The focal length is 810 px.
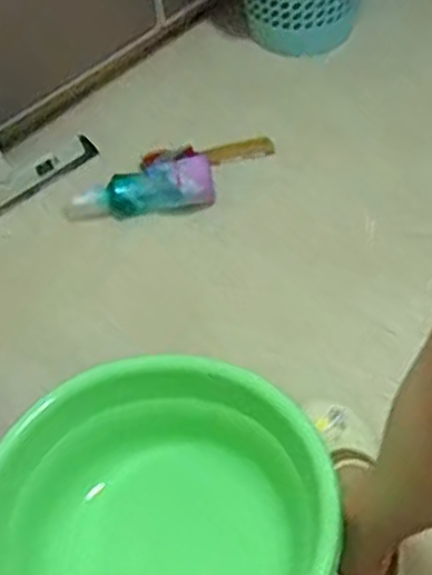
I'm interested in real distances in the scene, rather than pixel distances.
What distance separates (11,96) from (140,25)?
0.253m

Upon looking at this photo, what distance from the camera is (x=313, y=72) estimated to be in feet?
4.524

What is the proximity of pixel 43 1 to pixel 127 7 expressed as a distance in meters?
0.134

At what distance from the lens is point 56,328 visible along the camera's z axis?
112.7 centimetres

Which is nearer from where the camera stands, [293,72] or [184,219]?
[184,219]

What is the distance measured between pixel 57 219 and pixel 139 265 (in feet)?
0.516

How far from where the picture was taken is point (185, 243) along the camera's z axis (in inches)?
45.67

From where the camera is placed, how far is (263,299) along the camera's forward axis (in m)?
1.098

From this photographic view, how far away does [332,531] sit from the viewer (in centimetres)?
78.1

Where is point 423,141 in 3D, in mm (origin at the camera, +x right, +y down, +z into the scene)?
(345, -243, 1327)

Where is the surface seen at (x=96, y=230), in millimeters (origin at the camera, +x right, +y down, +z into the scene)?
(-173, -82, 1183)

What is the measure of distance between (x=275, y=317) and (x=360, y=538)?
0.374m

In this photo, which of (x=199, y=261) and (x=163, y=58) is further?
(x=163, y=58)

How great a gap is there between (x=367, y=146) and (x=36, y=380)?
0.673 meters

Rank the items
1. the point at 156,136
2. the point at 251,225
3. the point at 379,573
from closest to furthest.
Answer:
the point at 379,573, the point at 251,225, the point at 156,136

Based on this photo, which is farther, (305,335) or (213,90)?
(213,90)

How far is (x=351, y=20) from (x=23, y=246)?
664 mm

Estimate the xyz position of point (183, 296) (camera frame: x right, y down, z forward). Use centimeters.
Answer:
(-4.5, 1.2, 111.2)

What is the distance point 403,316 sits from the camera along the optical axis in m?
1.033

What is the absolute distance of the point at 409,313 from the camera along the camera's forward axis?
1032 millimetres

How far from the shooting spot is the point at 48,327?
113.0 centimetres

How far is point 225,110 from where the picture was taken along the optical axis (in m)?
1.374

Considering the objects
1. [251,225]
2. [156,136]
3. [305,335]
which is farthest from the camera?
[156,136]
